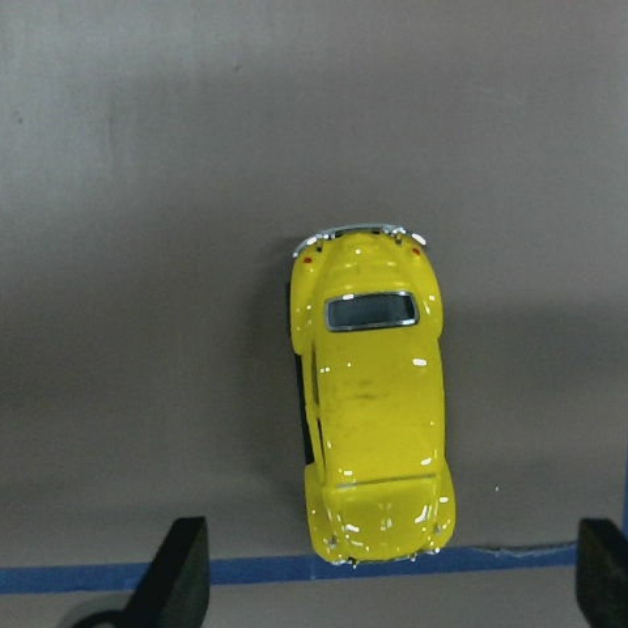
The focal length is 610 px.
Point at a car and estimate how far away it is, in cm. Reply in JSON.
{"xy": [366, 308], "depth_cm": 17.4}
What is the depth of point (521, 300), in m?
0.205
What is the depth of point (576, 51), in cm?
19.2
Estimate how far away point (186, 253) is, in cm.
19.4
